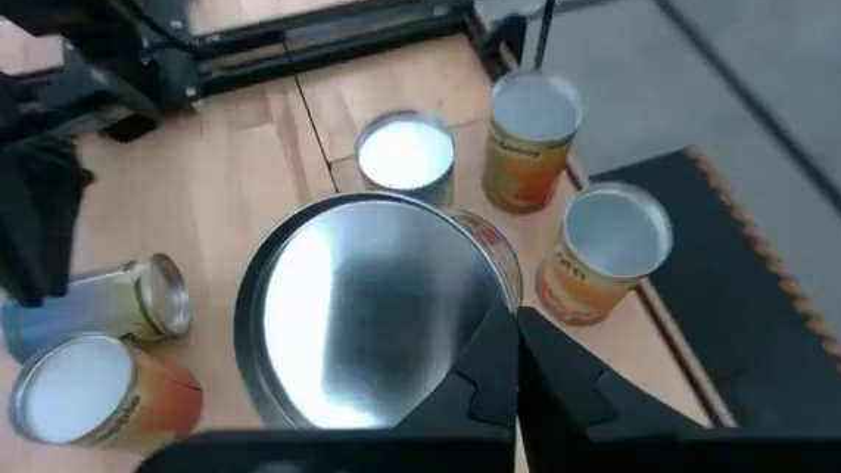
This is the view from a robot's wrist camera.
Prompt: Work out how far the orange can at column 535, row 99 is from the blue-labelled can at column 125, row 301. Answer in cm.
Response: about 33.2 centimeters

